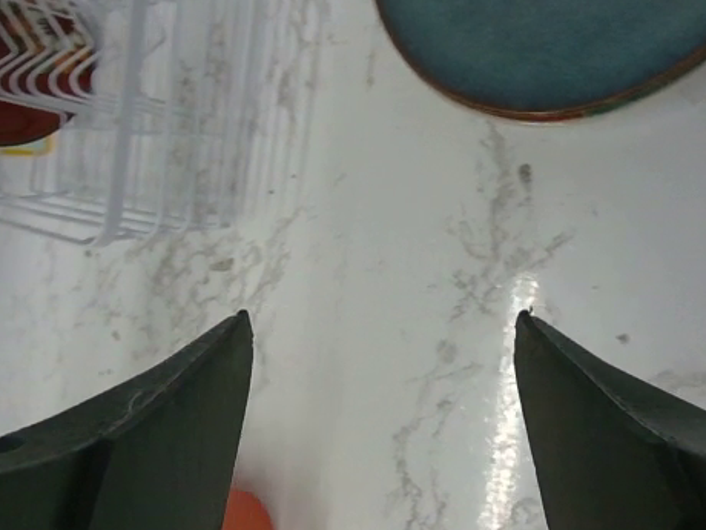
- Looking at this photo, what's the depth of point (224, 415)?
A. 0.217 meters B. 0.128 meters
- B.
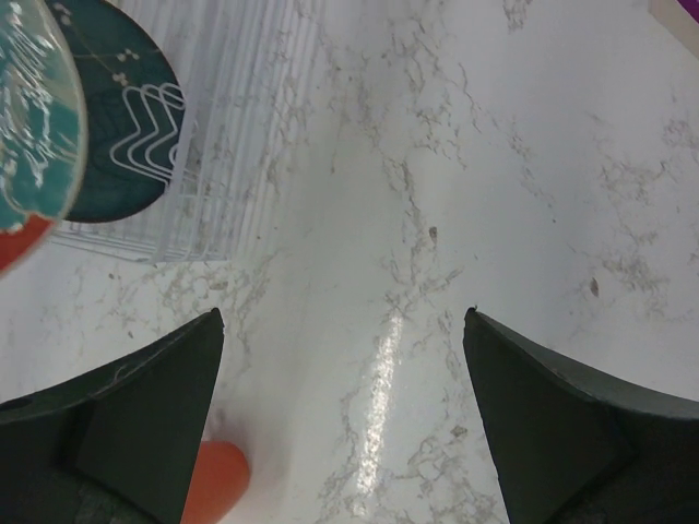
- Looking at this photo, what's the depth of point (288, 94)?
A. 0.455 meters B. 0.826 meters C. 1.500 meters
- A.
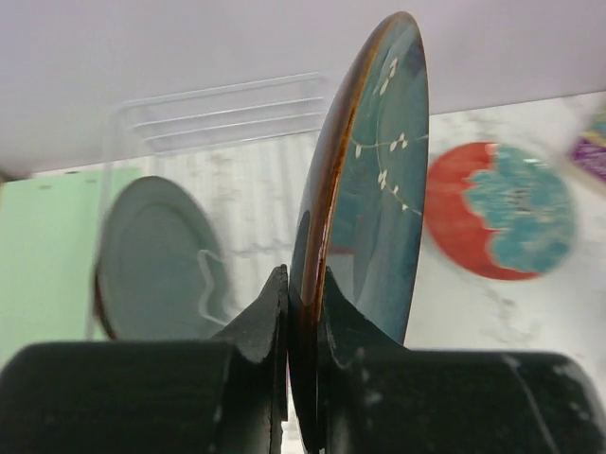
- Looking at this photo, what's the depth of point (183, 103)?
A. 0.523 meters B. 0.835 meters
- A.
